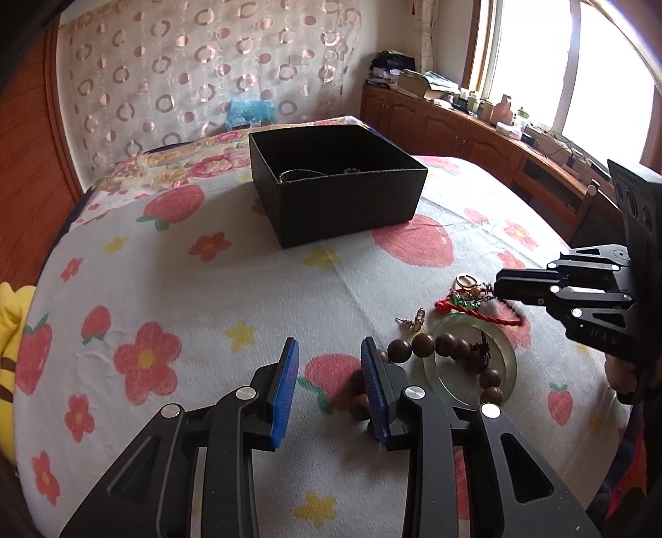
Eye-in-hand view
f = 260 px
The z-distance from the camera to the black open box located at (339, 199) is 17.7 centimeters.
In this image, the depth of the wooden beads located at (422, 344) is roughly 12.9 centimeters.
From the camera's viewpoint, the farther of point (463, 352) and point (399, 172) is point (399, 172).
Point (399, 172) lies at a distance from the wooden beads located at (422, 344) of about 12.8 centimeters.
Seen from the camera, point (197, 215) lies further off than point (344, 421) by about 10.0 centimeters.
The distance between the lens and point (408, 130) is 153.4 centimeters.
